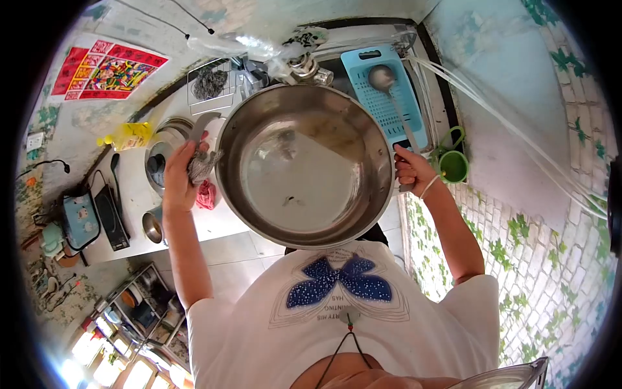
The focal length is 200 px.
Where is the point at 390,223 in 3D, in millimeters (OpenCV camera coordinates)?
(577, 133, 1544)

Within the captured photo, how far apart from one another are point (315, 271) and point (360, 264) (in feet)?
0.239

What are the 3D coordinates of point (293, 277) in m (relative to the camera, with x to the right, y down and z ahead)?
(-0.039, 0.107, 0.289)

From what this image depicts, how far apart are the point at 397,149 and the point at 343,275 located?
0.274m

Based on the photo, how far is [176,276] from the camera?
27.2cm

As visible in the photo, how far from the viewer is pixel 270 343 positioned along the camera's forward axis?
0.192 metres

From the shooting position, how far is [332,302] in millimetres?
234

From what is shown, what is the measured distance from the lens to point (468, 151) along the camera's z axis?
487 millimetres

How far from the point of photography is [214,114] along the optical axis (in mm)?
300

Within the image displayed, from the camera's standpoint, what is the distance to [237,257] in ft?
5.318

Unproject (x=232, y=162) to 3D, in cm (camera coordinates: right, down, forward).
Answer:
(-17.0, -8.6, 35.9)

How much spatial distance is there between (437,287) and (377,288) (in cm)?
102.9

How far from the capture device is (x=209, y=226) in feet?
2.245

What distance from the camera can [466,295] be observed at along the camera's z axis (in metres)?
0.209

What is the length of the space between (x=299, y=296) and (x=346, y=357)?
10.9 cm

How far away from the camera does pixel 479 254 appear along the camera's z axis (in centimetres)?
28.6

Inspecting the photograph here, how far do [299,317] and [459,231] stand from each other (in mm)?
308
